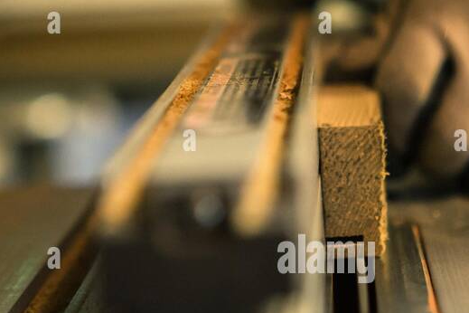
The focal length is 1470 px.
1. I want to know how far the surface at (145, 230) is from the wooden beam located at (352, 163). Measure in inches. Digits only.
7.9
2. What depth would a depth sensor at the camera report for the wooden beam located at (352, 163), in inches? Digits only.
27.5
3. From where this photo was taken, how far away is the surface at (429, 95), in inches? Digits only.
31.2
4. Depth of the surface at (145, 230) from the viewer, in inches? Digits only.
20.4
5. What's the depth of the surface at (242, 286) in this frame, in inches? Digits only.
20.5
6. Say the depth of the surface at (219, 252). Measure in inches. Digits only.
20.4
7. Taking depth into account, what's the distance between the surface at (429, 95) and the surface at (242, 286), in inches? Digits only.
11.9
